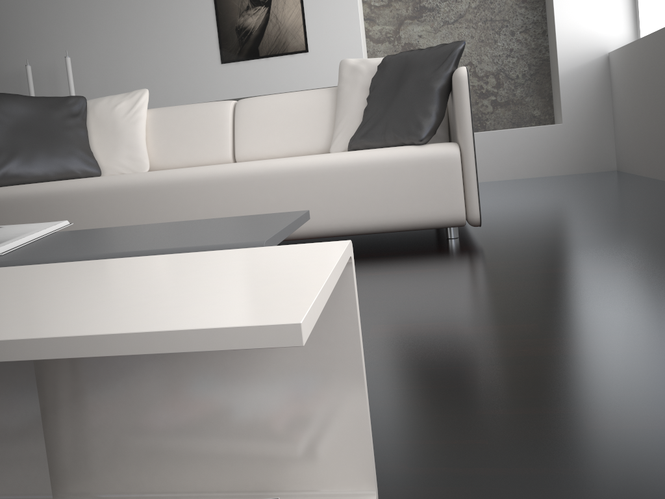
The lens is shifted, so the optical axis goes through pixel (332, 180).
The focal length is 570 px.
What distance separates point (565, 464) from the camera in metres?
0.71

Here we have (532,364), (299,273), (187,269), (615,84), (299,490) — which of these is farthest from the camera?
(615,84)

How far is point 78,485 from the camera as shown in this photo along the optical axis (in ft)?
2.34

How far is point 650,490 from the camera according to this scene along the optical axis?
25.4 inches

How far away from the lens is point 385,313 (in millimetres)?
1392

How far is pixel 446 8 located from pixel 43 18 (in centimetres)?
347

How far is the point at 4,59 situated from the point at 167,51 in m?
1.56

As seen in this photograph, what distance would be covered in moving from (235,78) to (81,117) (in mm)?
2011

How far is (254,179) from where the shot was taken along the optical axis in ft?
7.37

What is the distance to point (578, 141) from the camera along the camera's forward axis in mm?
4293

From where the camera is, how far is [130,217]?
2.33 m

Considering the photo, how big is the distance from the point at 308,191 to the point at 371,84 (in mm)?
691

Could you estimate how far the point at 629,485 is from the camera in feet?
2.16

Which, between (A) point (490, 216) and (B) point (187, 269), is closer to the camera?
(B) point (187, 269)

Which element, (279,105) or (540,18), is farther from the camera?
(540,18)

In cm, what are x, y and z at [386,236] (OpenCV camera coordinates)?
(23, 24, 248)

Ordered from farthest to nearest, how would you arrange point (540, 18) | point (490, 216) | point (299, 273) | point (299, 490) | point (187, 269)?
point (540, 18) > point (490, 216) > point (299, 490) > point (187, 269) > point (299, 273)

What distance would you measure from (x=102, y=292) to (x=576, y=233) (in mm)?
1948

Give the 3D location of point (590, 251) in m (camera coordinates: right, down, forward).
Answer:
(0.82, 0.22, 1.81)

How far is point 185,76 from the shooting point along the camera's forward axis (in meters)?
4.81

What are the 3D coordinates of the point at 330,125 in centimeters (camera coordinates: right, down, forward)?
(-1, -27, 278)

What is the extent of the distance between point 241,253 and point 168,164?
2367 mm

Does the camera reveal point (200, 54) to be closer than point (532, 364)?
No
